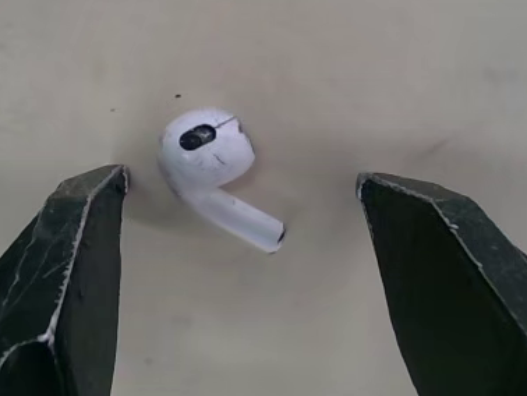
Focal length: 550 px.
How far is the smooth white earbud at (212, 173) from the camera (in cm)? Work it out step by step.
Physical size: about 2.7 cm
Opposite edges: (188, 112), (237, 235)
Apparent size = sqrt((237 - 188)^2 + (235 - 112)^2) = 132 px
Depth = focal length * physical size / apparent size = 550 * 2.7 / 132 = 11.2 cm
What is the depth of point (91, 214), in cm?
8.7
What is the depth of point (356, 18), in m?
0.107
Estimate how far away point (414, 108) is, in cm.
10.7
